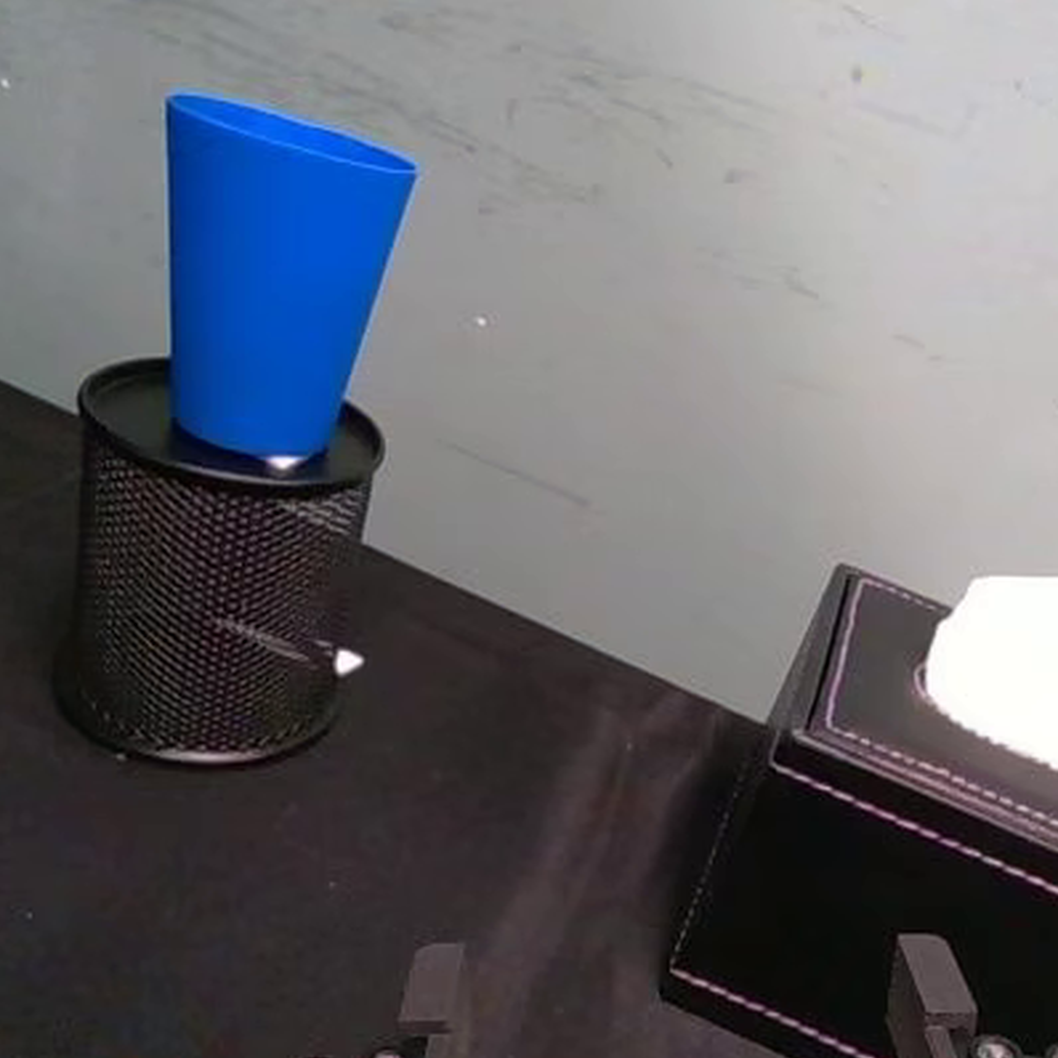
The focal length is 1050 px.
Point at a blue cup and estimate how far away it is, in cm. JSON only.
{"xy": [283, 206], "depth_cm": 24.7}
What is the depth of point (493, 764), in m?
0.358
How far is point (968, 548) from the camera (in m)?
0.637
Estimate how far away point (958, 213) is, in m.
0.571
